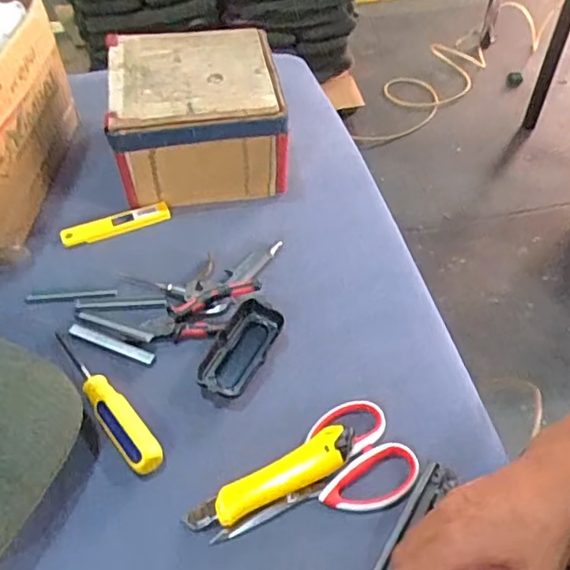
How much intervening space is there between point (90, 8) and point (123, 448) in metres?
1.618

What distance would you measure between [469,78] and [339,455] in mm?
2177

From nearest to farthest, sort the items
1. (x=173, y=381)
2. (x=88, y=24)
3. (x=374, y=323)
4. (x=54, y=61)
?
(x=173, y=381) → (x=374, y=323) → (x=54, y=61) → (x=88, y=24)

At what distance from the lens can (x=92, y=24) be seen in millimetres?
1794

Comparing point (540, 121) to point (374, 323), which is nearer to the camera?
point (374, 323)

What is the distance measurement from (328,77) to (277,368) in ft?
5.771

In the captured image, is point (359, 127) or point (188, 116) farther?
point (359, 127)

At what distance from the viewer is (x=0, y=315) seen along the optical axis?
0.634 m

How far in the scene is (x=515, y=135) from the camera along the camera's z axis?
211.2 centimetres

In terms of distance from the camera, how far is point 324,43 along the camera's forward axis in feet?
6.596

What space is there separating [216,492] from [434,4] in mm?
2568

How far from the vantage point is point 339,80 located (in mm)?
2159

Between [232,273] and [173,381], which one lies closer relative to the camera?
[173,381]

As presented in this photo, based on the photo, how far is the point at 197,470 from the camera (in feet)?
1.729

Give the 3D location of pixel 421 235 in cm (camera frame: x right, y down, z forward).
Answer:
(41.7, -15.1, 177.2)

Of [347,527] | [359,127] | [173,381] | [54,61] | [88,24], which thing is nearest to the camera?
[347,527]

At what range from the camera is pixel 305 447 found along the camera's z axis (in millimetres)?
520

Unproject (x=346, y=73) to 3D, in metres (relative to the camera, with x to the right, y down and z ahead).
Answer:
(0.231, -0.786, 2.152)

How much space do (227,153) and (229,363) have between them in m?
0.271

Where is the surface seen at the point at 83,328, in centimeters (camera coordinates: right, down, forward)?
(-22.0, 4.7, 63.0)

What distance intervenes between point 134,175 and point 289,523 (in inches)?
17.82

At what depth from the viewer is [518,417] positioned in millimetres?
1390

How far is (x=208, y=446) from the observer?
1.791ft
